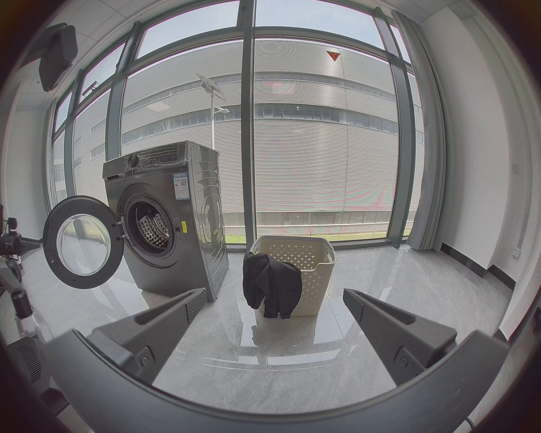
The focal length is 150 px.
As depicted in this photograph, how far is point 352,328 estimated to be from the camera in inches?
21.67

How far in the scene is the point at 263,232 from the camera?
1.320 meters

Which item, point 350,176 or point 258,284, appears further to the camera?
point 350,176

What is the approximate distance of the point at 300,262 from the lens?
2.694ft

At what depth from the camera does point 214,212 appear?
31.95 inches

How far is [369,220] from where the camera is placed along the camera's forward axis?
1311mm

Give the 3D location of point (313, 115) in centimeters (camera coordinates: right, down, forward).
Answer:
(34.3, -80.7, 100.9)

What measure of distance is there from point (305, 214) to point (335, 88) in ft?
3.778

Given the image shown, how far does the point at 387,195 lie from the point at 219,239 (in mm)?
1565

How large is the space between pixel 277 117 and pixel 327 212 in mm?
912

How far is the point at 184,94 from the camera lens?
0.926 meters

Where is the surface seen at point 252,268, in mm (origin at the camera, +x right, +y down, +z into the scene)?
(-69, 204, 554)

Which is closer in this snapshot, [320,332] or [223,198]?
[320,332]

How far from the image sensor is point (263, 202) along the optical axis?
1229 mm

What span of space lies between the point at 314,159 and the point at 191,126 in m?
1.061

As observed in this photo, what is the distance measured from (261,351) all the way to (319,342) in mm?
257

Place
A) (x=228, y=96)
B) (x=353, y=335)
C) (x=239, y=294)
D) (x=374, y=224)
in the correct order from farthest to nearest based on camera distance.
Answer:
(x=374, y=224), (x=228, y=96), (x=239, y=294), (x=353, y=335)

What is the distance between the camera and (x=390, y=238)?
4.307 feet

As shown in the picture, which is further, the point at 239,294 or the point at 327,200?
the point at 327,200

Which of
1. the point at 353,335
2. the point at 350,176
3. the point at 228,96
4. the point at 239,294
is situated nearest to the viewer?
the point at 353,335

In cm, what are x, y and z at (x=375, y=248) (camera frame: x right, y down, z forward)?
(105.6, 32.7, 126.8)

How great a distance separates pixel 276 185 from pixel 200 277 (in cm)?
86.4

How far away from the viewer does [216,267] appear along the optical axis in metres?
0.794
